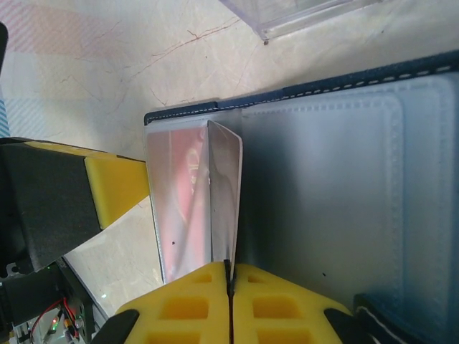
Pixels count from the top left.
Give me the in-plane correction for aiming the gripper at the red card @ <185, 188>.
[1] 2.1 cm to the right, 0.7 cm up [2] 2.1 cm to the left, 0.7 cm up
2

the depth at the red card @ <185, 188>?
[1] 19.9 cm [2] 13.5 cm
2

